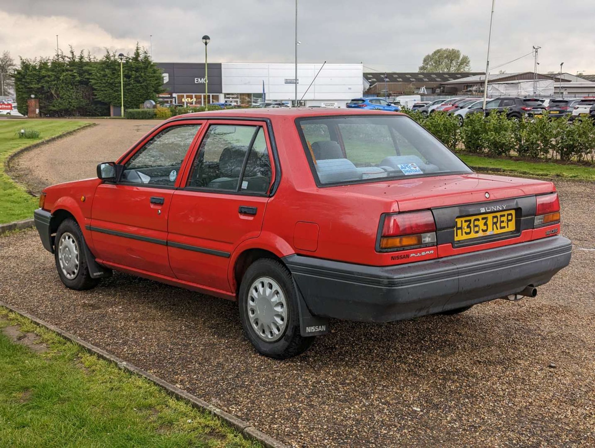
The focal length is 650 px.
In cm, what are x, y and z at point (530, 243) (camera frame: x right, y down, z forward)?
(158, 13, 443)

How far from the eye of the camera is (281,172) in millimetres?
4359

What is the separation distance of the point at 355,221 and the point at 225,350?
153 centimetres

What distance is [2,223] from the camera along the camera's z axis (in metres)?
9.73

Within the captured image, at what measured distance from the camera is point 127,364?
4.24m

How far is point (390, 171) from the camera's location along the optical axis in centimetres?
459

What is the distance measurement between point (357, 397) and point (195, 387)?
1001 mm

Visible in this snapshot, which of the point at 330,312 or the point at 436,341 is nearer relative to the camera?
the point at 330,312

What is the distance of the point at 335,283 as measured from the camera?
3.92 m

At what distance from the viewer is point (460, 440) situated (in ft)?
10.9

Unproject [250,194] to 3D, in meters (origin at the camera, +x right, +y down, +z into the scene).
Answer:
(-0.33, -0.21, 4.56)

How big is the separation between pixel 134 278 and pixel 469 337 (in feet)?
11.9

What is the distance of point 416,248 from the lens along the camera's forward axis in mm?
3840

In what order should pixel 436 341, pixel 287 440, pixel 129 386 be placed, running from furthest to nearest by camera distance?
pixel 436 341
pixel 129 386
pixel 287 440

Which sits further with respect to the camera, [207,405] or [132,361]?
[132,361]

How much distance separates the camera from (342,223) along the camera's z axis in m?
3.90

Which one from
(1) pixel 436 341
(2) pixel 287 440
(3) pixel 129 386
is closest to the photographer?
(2) pixel 287 440

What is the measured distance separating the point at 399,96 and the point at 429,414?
76.0m

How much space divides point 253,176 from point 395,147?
1102 mm

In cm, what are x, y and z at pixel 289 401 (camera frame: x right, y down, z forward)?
(-4, 104, 380)

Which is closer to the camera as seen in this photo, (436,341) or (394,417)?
(394,417)

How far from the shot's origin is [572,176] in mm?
14562

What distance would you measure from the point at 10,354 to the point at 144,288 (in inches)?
82.3
